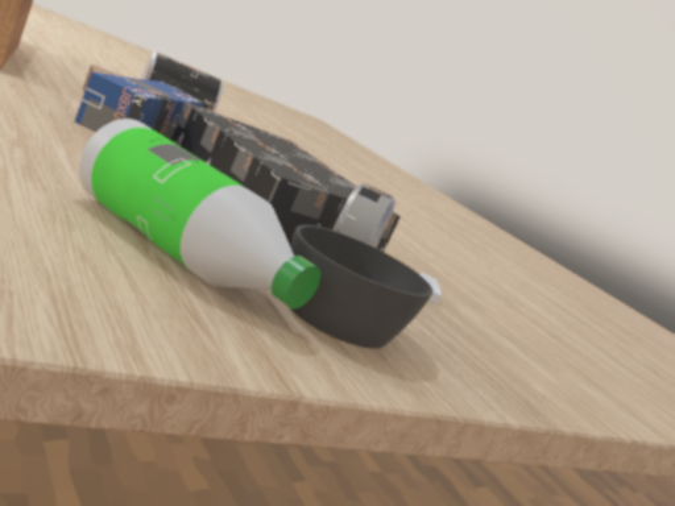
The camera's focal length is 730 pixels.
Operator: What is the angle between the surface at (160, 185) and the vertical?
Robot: Approx. 23°
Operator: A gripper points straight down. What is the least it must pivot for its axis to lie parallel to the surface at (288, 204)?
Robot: Approx. 0°
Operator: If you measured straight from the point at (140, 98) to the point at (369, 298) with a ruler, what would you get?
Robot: Approx. 39cm
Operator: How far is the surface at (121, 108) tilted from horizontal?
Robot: Approx. 90°
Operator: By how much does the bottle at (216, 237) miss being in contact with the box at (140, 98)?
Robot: Approx. 19cm
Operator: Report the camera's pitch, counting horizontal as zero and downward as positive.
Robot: Approx. 13°
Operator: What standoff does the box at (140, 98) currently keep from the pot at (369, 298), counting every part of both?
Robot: Approx. 29cm
